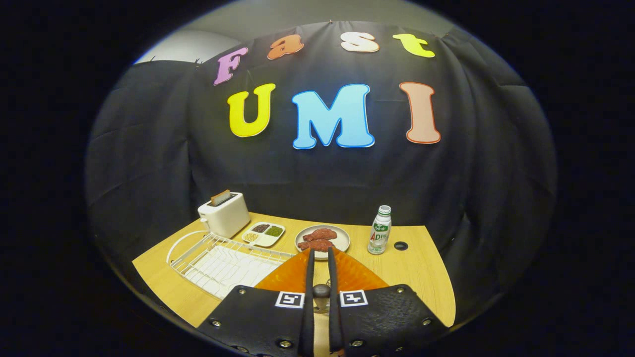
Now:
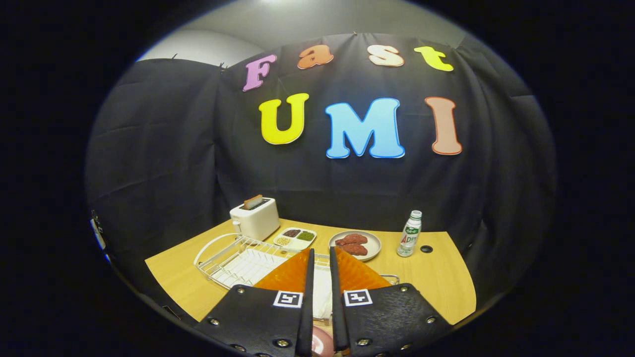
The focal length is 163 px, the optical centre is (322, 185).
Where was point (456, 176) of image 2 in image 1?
[434, 166]
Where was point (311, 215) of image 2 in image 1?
[280, 210]
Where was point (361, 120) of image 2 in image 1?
[328, 108]
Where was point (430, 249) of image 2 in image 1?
[405, 245]
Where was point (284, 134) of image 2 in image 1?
[250, 126]
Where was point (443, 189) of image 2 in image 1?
[420, 180]
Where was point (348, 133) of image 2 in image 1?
[314, 122]
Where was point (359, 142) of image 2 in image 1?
[326, 131]
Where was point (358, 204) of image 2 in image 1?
[327, 196]
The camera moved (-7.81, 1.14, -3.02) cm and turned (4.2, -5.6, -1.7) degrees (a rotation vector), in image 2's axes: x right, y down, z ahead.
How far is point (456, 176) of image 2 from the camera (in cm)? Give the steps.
In image 1: (434, 166)
Lens distortion: too large to triangulate
Depth by eye ≈ 54.7 cm
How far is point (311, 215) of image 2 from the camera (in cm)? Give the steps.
In image 1: (280, 210)
Lens distortion: small
With the camera's turn undone = (280, 210) rotated by (-4.2, 5.6, 1.7) degrees = (295, 221)
Shift in x = 295 - 311 = -16 px
Pixels from centre = 295 - 322 = -27 px
Depth = (focal length × move right - pixels from centre × move ahead) / shift = (163 × (-7.81) - (-27) × (-3.02)) / (-16) = (-1273.03 - 81.54) / (-16) = -1354.57 / (-16) = 84.7 cm
